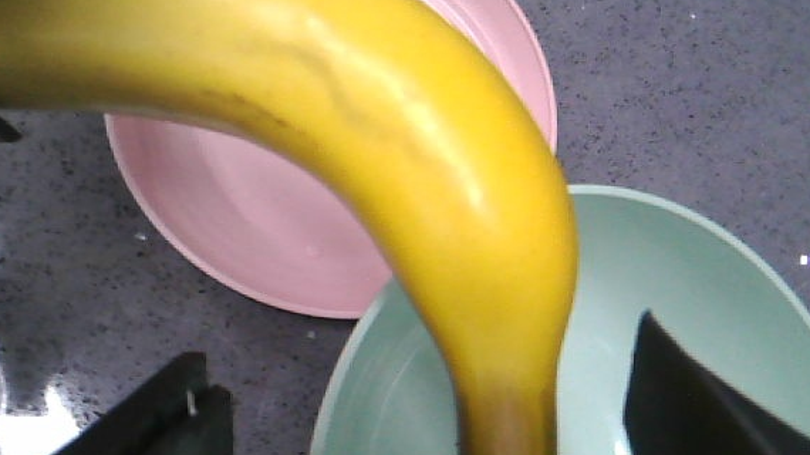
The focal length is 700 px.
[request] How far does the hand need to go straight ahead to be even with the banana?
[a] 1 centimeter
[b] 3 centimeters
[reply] b
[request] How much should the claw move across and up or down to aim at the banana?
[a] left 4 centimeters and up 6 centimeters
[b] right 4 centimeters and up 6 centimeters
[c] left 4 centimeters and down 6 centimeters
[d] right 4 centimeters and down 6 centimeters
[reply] a
